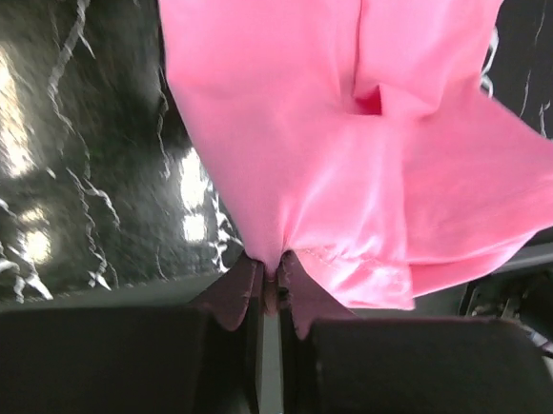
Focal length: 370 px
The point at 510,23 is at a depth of 27.8 centimeters.
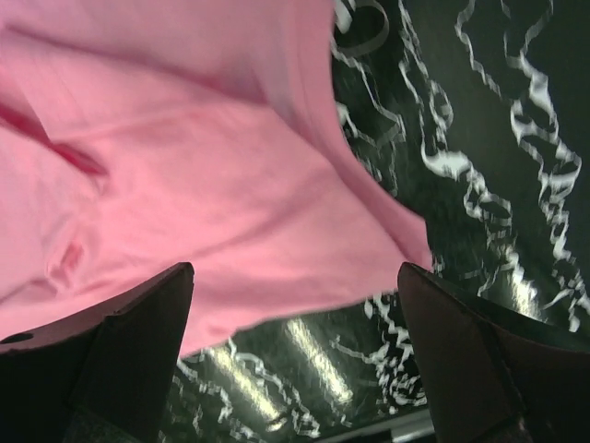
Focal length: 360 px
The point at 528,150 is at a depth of 22.4 centimeters.
